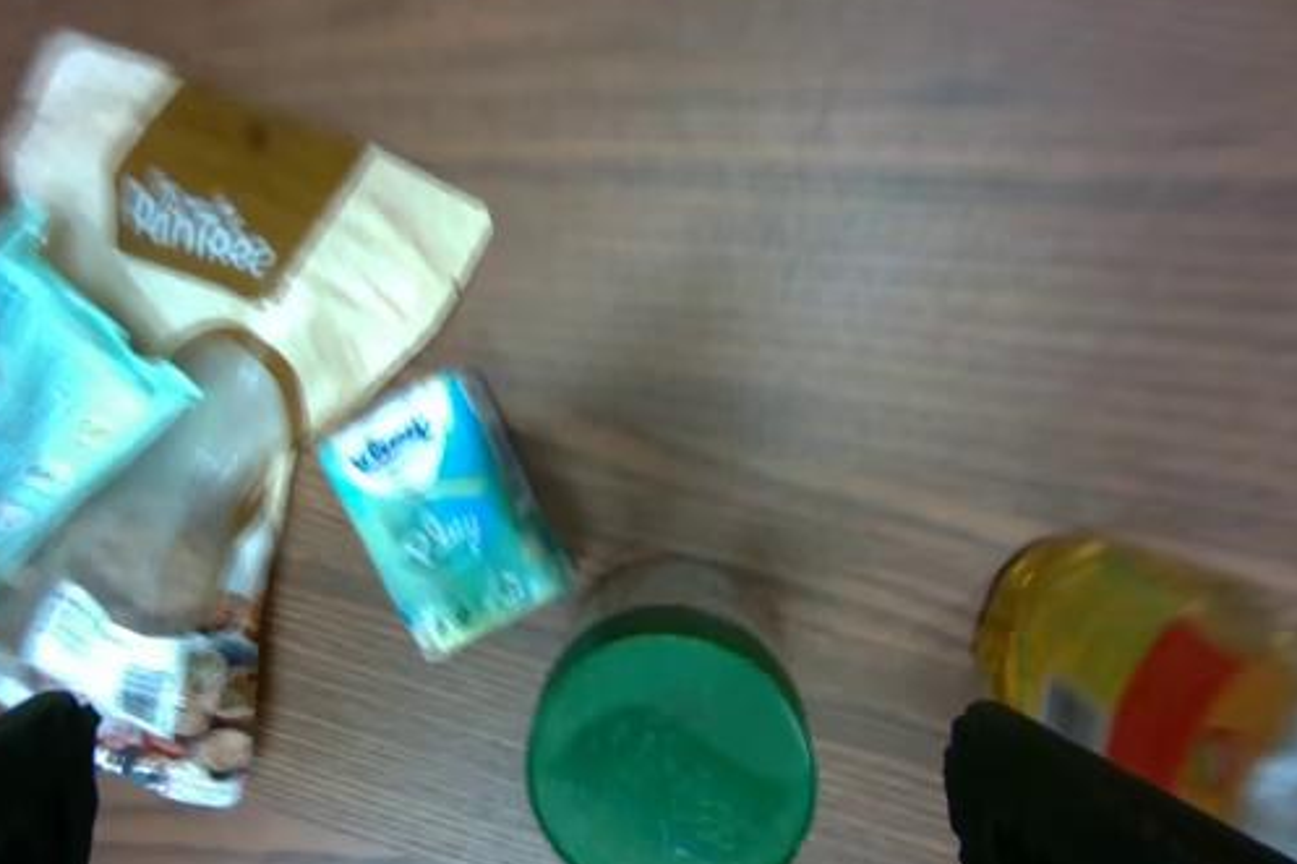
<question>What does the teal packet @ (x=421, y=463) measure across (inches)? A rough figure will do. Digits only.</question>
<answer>2</answer>
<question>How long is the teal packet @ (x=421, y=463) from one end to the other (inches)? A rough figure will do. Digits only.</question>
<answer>3</answer>
